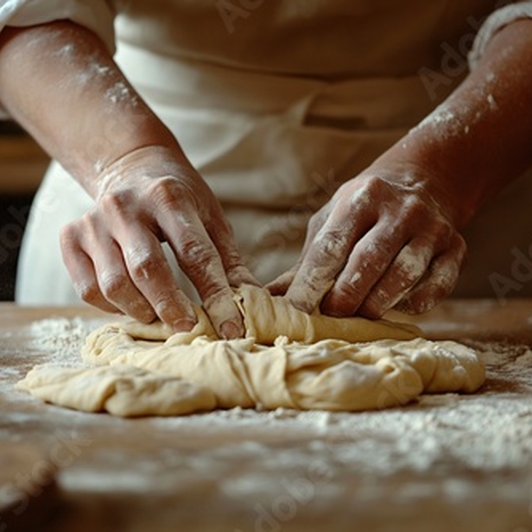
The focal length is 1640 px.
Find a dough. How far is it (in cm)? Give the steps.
Position in the image: (258, 363)
Edge pixels: (19, 383), (478, 360)
Span in pixels = sqrt((478 - 19)^2 + (383 - 360)^2) = 460 px
Real span ≈ 36.0 cm
Distance from the camera = focal length * real span / span in pixels = 1640 * 36.0 / 460 = 128.3 cm
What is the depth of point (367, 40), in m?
1.65
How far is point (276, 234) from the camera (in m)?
1.68
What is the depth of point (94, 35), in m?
1.54
